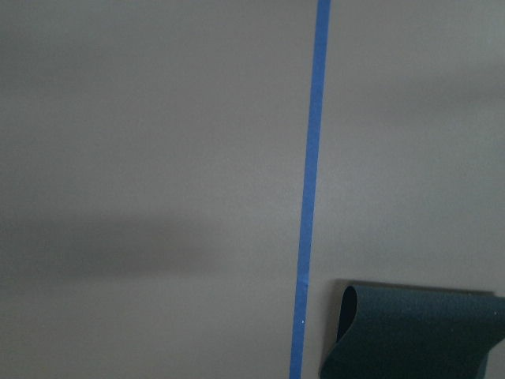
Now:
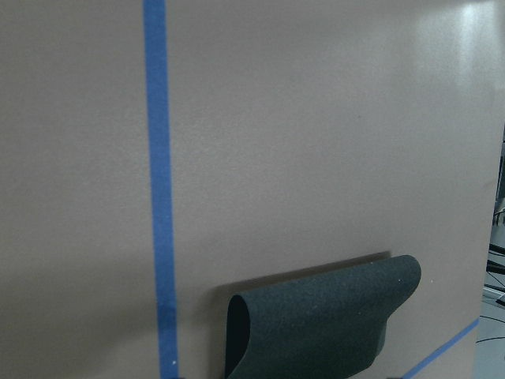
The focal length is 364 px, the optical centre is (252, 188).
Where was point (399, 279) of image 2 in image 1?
[495, 313]
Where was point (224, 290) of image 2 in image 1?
[342, 282]
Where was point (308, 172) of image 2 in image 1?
[415, 211]
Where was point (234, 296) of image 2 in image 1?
[348, 287]
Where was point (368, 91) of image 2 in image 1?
[474, 155]
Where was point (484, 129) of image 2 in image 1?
out of view
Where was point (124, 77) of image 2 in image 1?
[296, 142]
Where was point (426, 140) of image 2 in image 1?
out of view
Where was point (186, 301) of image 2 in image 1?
[315, 282]
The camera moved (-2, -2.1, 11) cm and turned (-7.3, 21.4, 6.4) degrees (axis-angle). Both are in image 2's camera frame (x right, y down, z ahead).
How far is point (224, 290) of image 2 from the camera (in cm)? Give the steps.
Match in image 1: (342, 282)
Lens distortion: small
Without the rotation = (342, 282) rotated by (7.3, -21.4, -6.4) degrees = (211, 229)
Parallax in y = 229 − 290 = -61 px
Pixels from centre = 229 − 188 = 41 px
Depth = (focal length × move down − pixels from centre × move ahead) ÷ parallax = (364 × (-2.1) − 41 × 11) ÷ (-61) = (-764.4 − 451) ÷ (-61) = -1215.4 ÷ (-61) = 19.9 cm
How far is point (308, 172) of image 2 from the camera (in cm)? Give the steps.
Match in image 1: (415, 211)
Lens distortion: small
Without the rotation = (415, 211) rotated by (7.3, -21.4, -6.4) degrees = (269, 155)
Parallax in x = 269 − 308 = -39 px
Pixels from centre = 269 − 252 = 17 px
Depth = (focal length × move right − pixels from centre × move ahead) ÷ parallax = (364 × (-2) − 17 × 11) ÷ (-39) = (-728 − 187) ÷ (-39) = -915 ÷ (-39) = 23.5 cm
